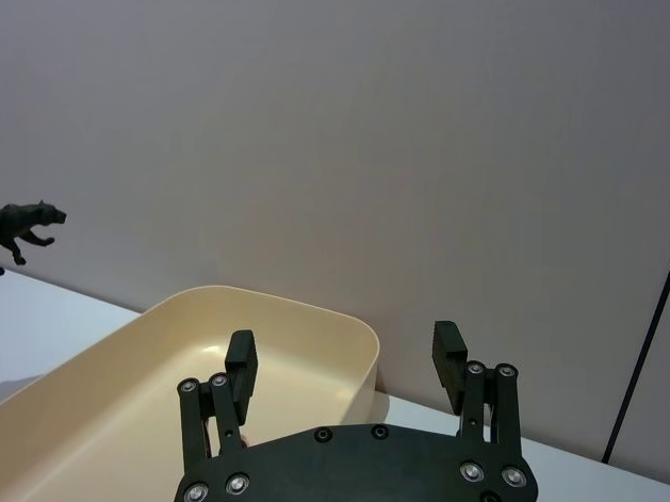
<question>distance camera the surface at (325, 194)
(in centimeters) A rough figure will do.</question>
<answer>37 cm</answer>
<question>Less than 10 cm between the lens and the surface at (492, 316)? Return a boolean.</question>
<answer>false</answer>
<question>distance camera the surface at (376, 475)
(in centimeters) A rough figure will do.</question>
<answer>10 cm</answer>
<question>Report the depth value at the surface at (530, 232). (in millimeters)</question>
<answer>306 mm</answer>
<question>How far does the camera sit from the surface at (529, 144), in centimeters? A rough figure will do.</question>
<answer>28 cm</answer>
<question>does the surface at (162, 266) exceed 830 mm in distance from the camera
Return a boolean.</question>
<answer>false</answer>
